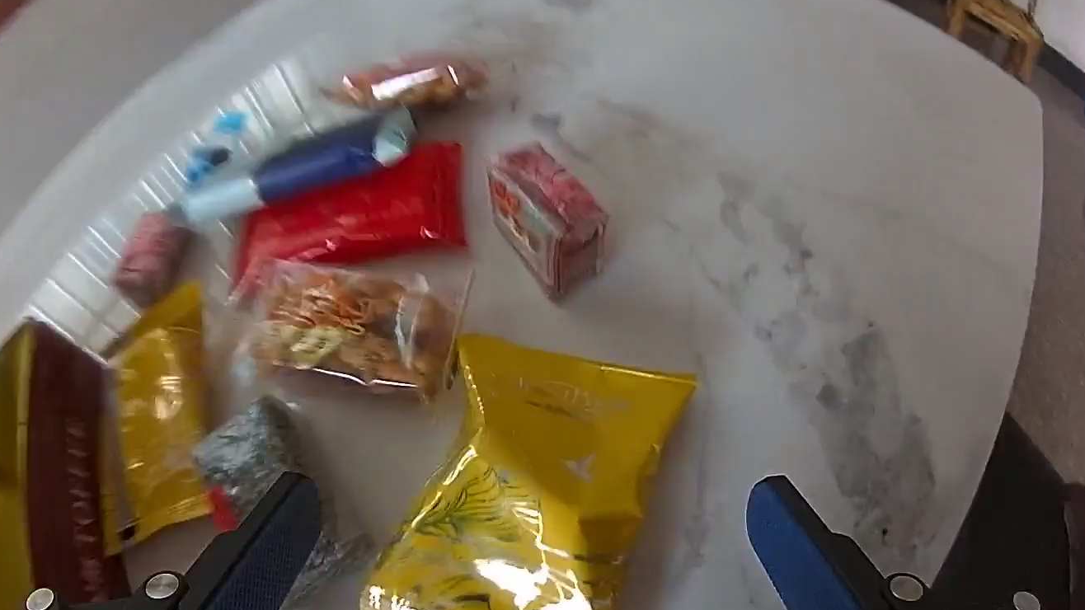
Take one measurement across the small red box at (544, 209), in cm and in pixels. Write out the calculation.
True span ~ 5.4 cm
Edge pixels: (503, 152), (592, 276)
Apparent span = sqrt((592 - 503)**2 + (276 - 152)**2) = 153 px
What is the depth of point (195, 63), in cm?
37.1
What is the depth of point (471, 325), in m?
0.178
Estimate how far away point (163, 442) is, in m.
0.151
